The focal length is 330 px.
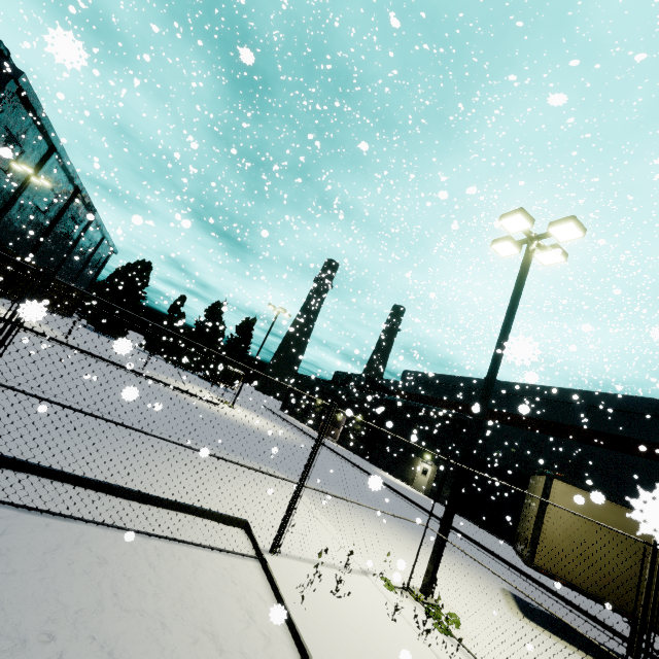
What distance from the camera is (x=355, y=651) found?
174 inches

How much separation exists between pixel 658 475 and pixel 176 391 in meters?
29.9

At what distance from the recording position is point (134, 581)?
162 inches

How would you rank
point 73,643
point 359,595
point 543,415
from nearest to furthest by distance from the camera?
point 73,643, point 359,595, point 543,415

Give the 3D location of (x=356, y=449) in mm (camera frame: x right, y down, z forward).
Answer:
(3191, 14028, 38531)

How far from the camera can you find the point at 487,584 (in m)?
11.2

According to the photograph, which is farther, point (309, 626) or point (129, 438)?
point (129, 438)

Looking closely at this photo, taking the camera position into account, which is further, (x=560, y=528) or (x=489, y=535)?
(x=489, y=535)

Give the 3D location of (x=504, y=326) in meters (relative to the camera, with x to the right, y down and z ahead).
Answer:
(4.80, -0.07, 9.07)

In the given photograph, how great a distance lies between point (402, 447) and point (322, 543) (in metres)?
27.7

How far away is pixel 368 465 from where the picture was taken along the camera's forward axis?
99.6ft

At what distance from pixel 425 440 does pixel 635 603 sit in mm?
27850

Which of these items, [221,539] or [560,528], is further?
[560,528]

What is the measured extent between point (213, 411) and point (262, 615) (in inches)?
790

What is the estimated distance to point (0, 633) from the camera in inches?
113

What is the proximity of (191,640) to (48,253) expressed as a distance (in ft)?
181

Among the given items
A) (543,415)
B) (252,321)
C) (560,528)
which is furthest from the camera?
(252,321)

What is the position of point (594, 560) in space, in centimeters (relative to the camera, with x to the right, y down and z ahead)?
(736, 642, 915)

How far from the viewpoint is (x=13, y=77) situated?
911 inches

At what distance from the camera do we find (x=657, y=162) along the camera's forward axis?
9.63m

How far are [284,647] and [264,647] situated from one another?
0.31m

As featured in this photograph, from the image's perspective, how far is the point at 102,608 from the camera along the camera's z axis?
3553 mm

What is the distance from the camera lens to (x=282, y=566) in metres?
5.76
